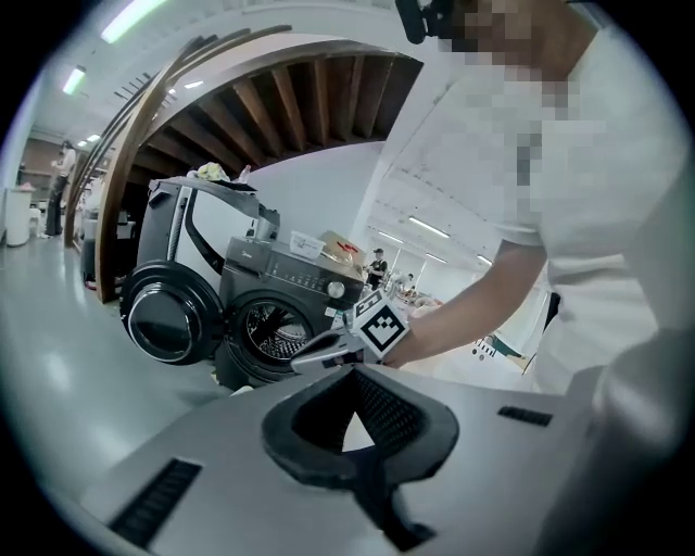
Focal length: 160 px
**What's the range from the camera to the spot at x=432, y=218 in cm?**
Roughly 325.4 cm.

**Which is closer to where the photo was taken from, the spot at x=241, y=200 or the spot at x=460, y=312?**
The spot at x=460, y=312.

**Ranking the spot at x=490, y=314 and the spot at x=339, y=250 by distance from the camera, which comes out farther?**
The spot at x=339, y=250.

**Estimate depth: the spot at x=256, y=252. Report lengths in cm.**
Roughly 58.9 cm.

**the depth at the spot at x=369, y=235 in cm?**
Roughly 590.7 cm.

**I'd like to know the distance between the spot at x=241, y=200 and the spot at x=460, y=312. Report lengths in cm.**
Roughly 107.7 cm.

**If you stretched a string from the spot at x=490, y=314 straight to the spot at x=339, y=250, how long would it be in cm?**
Roughly 127.3 cm.

